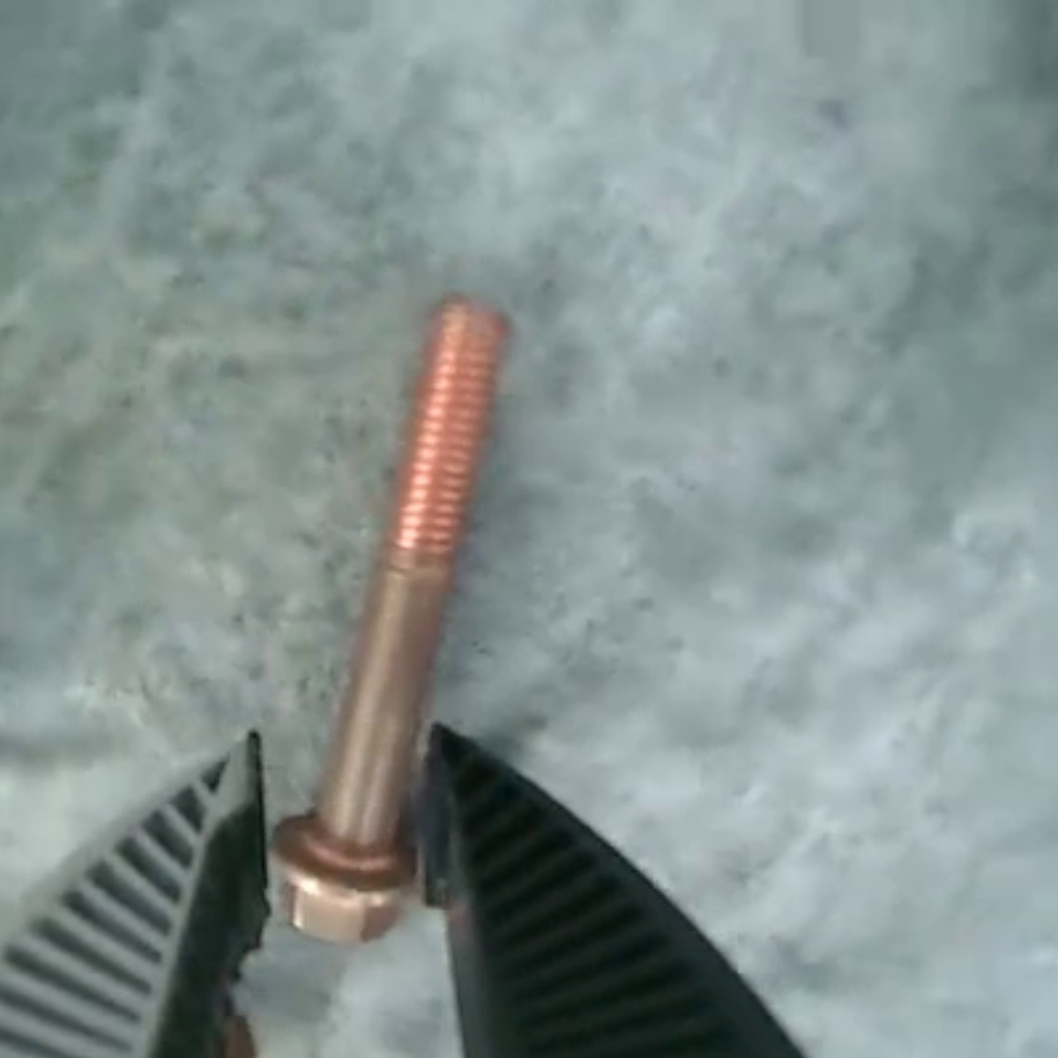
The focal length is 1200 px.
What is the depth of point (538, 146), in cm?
12.2
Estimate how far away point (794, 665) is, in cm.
13.9
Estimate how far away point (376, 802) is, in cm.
13.5
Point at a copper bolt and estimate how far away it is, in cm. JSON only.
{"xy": [411, 554], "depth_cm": 13.0}
